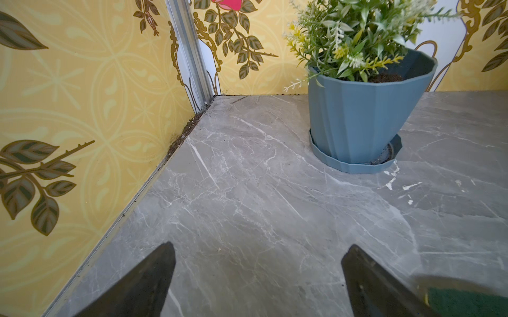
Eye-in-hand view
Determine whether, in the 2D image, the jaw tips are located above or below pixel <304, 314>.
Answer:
In the 2D image, the jaw tips are above pixel <304, 314>.
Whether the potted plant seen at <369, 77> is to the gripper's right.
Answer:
Yes
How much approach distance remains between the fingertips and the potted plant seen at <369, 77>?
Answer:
5.3 inches from the fingertips.
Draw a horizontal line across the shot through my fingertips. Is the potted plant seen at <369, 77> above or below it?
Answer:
The potted plant seen at <369, 77> appears above the fingertips in the shot.
